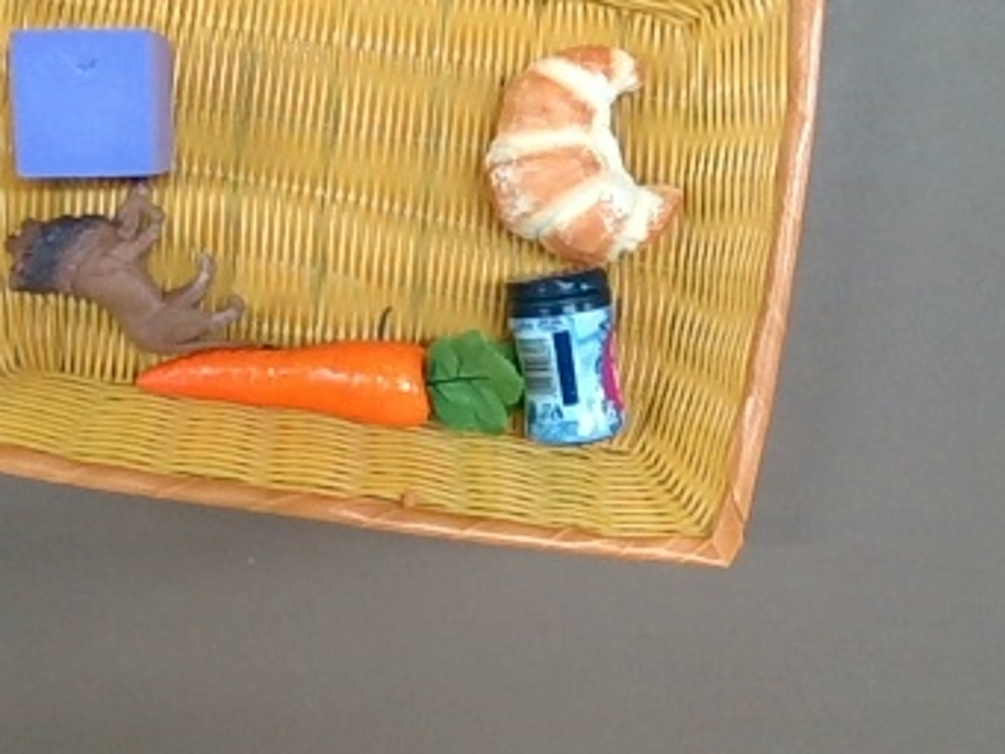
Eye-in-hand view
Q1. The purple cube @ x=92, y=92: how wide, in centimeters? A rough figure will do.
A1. ~6 cm

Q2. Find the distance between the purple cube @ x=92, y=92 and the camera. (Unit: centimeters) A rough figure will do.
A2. ~48 cm

